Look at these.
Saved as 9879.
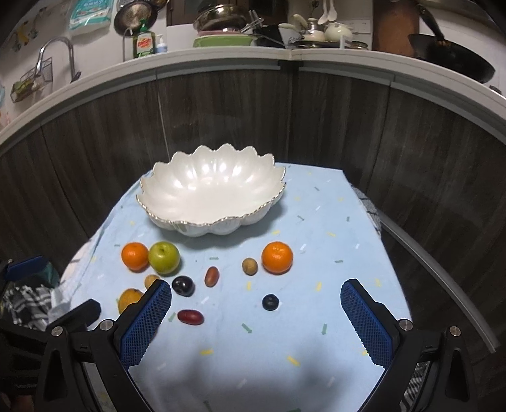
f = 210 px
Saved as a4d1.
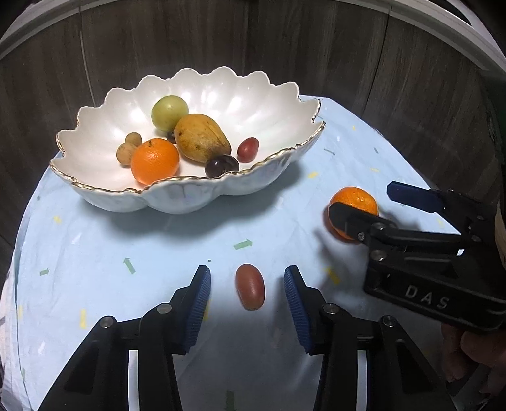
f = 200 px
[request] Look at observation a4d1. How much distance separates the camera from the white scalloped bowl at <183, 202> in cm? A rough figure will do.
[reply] 11
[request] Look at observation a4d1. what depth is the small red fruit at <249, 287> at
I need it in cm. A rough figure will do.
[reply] 12
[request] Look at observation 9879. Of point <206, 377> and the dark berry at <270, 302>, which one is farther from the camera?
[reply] dark berry at <270, 302>
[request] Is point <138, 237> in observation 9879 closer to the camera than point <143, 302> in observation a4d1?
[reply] no
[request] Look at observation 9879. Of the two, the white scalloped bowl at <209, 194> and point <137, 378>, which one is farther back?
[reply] white scalloped bowl at <209, 194>
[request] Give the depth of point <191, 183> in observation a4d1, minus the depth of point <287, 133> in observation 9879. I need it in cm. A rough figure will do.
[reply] -65
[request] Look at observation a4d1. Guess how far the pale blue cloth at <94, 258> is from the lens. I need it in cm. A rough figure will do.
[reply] 12
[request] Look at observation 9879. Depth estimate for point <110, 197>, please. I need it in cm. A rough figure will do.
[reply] 56
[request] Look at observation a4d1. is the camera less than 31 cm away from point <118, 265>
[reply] yes
